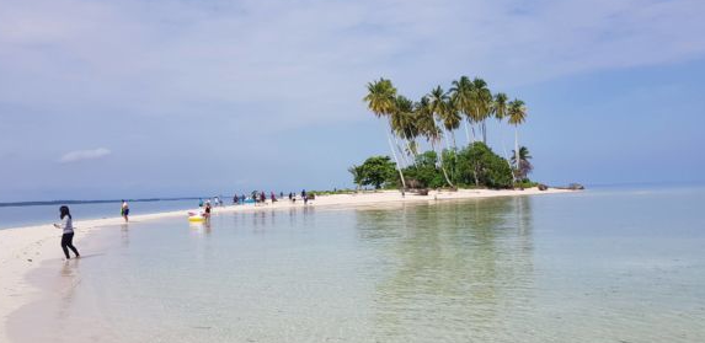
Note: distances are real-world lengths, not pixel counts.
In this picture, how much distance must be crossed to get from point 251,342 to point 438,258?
9558 mm

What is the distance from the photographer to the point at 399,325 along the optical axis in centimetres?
954

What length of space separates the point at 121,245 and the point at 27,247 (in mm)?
3802

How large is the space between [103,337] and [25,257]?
14.2m

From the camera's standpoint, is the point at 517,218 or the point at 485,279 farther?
the point at 517,218

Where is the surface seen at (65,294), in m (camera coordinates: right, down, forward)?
(-6.52, 2.80, 12.97)

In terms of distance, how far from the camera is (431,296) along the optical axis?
11749 mm

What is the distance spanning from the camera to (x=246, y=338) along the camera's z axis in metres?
8.95

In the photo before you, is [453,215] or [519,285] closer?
[519,285]

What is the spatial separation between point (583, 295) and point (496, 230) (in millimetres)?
14833

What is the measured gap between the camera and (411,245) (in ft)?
69.4

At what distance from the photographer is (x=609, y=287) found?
41.0 ft

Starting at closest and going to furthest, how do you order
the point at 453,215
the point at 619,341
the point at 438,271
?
1. the point at 619,341
2. the point at 438,271
3. the point at 453,215

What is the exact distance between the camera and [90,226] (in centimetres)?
4138

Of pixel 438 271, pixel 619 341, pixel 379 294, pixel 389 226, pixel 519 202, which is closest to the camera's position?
pixel 619 341

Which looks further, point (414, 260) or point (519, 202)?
point (519, 202)

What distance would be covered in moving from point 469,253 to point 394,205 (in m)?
40.2

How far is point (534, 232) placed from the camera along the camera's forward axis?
25.0 meters

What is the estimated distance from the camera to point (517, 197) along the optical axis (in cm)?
7357

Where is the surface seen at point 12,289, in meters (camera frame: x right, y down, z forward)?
(-8.09, 2.82, 13.58)

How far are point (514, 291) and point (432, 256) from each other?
6015 millimetres

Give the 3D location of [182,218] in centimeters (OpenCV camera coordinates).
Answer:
(-1532, 424, 5142)

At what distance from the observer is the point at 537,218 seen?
113 feet
